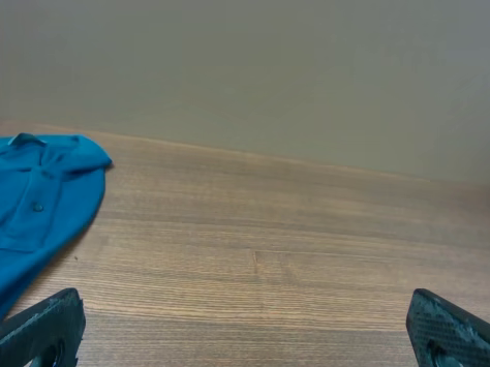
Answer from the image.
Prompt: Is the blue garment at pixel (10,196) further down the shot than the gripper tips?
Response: No

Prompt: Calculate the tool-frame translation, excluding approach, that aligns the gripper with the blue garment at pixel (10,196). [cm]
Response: 25.4 cm left and 9.4 cm down

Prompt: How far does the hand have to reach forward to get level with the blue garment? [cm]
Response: Around 24.3 cm

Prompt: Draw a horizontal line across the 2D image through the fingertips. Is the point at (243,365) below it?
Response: Yes

